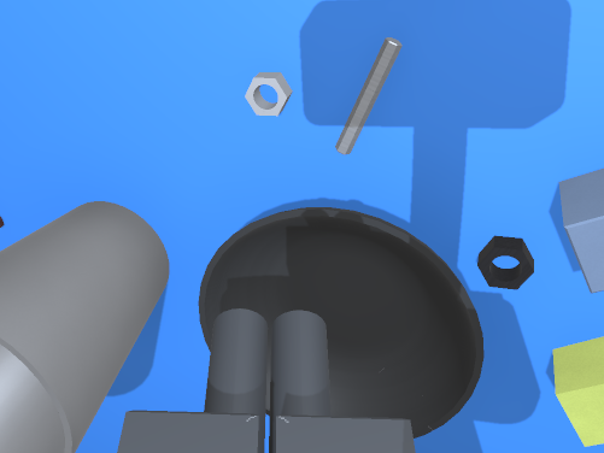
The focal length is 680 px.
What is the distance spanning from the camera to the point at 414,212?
0.295 metres

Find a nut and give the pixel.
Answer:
(258, 100)

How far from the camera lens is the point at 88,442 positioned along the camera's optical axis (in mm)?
438

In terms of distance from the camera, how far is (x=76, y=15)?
29.2cm

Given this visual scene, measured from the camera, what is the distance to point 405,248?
291 millimetres

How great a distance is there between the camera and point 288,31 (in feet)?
0.889

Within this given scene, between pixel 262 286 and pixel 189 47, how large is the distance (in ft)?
0.382

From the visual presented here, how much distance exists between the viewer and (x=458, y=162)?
278 mm

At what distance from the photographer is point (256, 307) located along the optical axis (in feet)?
1.084

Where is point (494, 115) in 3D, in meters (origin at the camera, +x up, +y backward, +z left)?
(0.043, -0.265, -0.074)

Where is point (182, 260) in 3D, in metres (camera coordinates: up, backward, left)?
(-0.018, -0.342, 0.061)

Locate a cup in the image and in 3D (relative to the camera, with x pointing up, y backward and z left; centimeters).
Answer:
[46,319], at (-3.6, -25.1, 9.7)

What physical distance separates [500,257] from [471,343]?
0.129 feet

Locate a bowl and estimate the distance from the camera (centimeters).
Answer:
[364, 306], 32.0 centimeters

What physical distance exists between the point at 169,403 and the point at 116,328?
12.8 centimetres

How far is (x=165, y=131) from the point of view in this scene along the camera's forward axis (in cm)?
30.8
